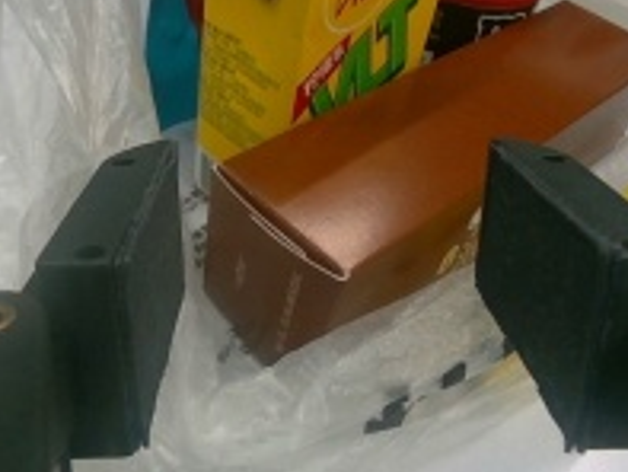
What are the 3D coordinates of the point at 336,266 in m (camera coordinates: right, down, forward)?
(0.005, 0.007, 0.165)

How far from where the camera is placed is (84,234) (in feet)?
0.270

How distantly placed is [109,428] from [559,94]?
7.71 inches

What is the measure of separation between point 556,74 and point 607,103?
20mm

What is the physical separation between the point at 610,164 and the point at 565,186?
0.637 ft

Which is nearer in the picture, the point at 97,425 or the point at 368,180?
the point at 97,425

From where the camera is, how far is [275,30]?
0.186m

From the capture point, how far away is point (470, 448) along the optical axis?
200 millimetres

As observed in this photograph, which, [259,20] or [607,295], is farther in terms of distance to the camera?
[259,20]

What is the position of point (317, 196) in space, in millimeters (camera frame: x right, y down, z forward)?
(1, -10, 179)

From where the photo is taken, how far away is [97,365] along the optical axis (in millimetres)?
80

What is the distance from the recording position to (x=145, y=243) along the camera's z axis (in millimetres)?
85

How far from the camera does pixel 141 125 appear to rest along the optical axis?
17.8cm

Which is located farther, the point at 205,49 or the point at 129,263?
the point at 205,49

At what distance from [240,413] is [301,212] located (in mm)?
51

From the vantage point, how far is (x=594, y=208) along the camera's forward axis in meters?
0.087

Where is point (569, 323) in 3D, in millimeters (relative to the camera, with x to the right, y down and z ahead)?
(32, 11, 87)

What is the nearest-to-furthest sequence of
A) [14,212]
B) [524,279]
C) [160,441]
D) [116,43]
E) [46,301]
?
[46,301] → [524,279] → [160,441] → [116,43] → [14,212]

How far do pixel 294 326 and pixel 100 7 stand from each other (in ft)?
0.316

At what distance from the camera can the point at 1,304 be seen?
75 mm

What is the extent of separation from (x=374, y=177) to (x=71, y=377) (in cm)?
12.1

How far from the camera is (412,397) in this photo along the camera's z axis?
0.529 ft

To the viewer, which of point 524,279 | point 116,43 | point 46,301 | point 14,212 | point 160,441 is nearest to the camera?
point 46,301
